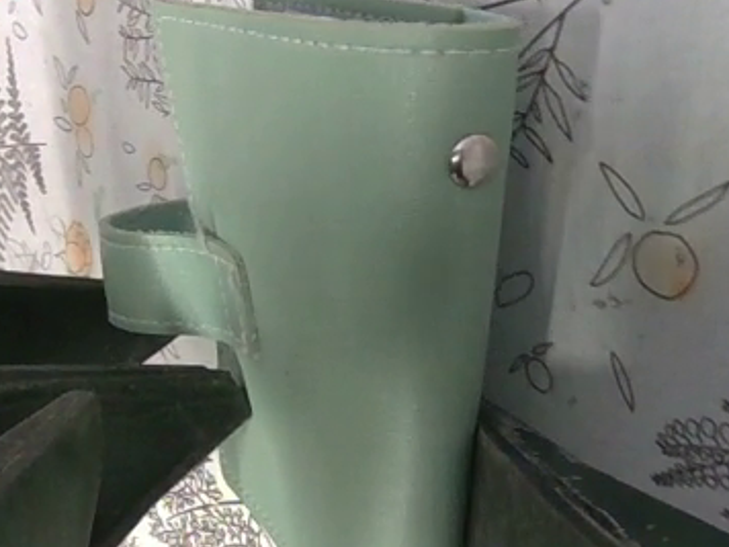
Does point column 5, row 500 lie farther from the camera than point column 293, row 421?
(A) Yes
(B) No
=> (B)
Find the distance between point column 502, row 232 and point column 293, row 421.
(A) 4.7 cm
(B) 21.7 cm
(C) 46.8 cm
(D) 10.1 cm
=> (A)
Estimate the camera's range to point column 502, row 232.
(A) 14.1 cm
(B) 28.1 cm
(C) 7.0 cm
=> (A)
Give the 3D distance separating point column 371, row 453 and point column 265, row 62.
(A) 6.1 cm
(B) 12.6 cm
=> (A)
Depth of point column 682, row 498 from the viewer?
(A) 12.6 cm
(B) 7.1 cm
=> (A)
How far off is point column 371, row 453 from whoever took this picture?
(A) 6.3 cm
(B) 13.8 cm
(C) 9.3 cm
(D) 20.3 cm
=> (B)
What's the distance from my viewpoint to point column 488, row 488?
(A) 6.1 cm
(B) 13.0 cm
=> (B)
